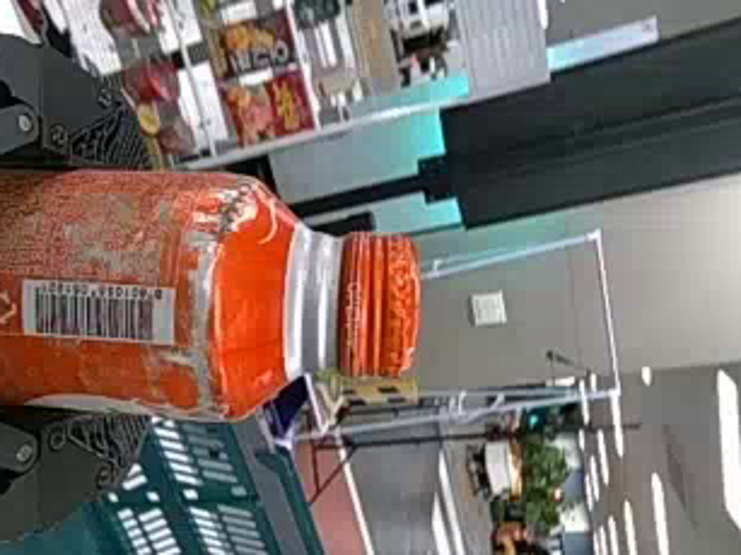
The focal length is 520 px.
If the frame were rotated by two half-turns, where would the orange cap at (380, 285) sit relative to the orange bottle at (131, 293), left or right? right
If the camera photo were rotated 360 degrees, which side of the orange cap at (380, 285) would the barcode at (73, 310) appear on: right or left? left
